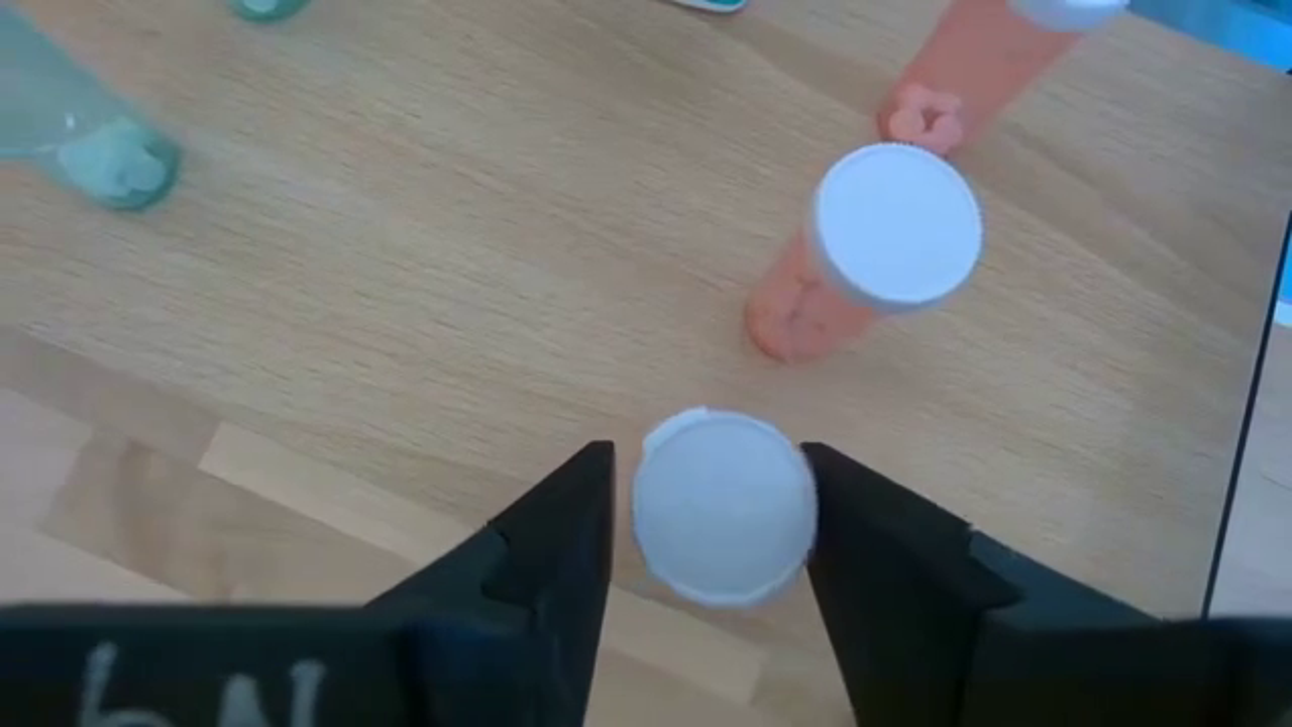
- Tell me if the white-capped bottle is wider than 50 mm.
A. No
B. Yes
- A
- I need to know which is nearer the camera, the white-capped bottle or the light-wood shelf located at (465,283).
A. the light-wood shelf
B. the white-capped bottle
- B
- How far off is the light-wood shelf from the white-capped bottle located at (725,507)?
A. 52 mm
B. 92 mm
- B
